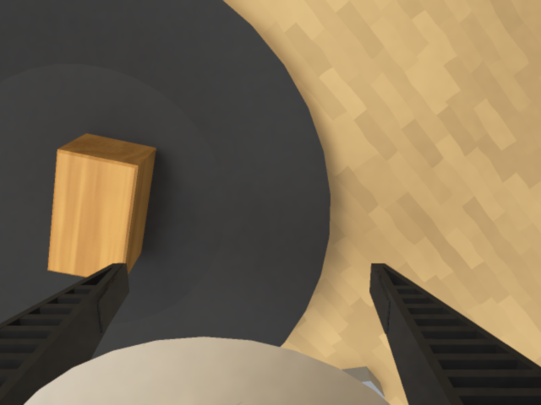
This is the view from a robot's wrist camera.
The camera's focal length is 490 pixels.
What depth does the camera see the block at 99,204 at? A rough figure will do. Answer in a sentence.
I'd estimate 0.22 metres.
Give me the depth of the spot at 390,71. A rough figure will do. Tell me briefly.
0.24 metres or so.
Give me the range from the camera to the plate at 130,87. A rough figure will do. Answer in a sentence.
That's 0.24 metres.
quick check: the spot at 6,207 or the spot at 77,214 closer to cam? Answer in a sentence.
The spot at 77,214 is closer to the camera.
How far does the spot at 101,226 lie from the point of view of this shot? A rough figure will do. Tell me briefly.
Close to 0.22 metres.
Judging by depth only, is the spot at 205,35 nearer to the viewer than the spot at 496,384?
no
Let me know the depth of the spot at 202,105. A rough figure will do. Tell me briefly.
Somewhere near 0.24 metres.
Measure the straight-line distance from the block at 99,204 to the plate at 130,87. A rough figure will do. Answer in a sentence.
My estimate is 0.06 metres.
